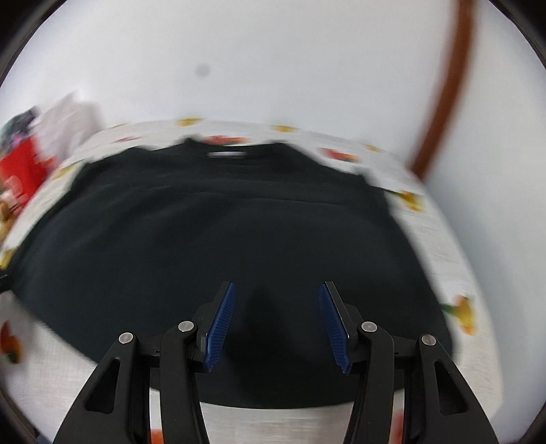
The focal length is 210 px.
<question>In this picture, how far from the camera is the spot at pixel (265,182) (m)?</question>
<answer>0.290</answer>
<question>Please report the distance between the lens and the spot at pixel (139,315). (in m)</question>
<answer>0.133</answer>
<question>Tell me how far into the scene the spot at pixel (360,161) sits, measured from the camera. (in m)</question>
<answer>0.429</answer>
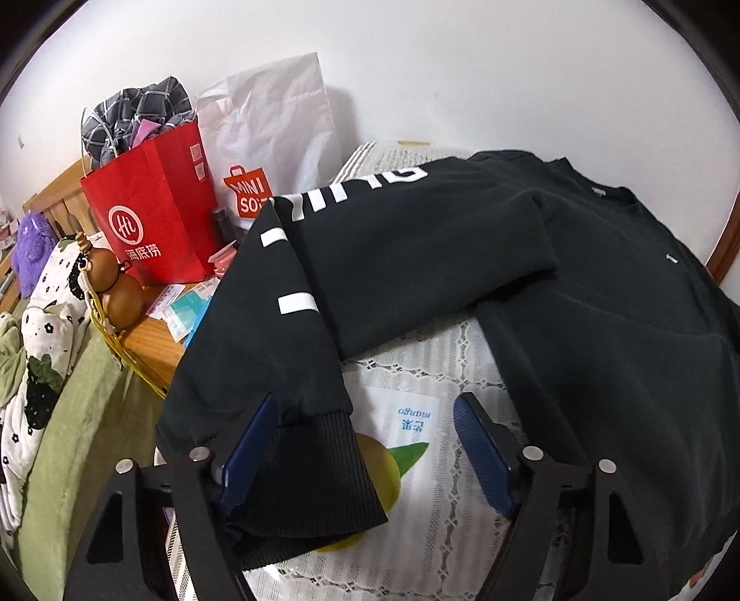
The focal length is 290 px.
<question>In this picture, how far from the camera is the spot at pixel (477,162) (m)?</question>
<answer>0.309</answer>
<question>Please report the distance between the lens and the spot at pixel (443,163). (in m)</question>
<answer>0.317</answer>
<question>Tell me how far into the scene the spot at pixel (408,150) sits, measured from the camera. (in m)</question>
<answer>0.371</answer>
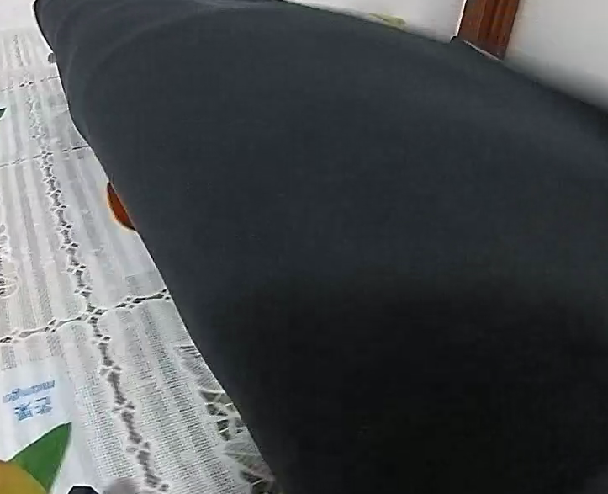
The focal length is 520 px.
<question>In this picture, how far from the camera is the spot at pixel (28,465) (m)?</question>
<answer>0.113</answer>
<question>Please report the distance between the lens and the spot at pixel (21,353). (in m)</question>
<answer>0.141</answer>
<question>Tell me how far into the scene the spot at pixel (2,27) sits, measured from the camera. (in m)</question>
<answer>0.414</answer>
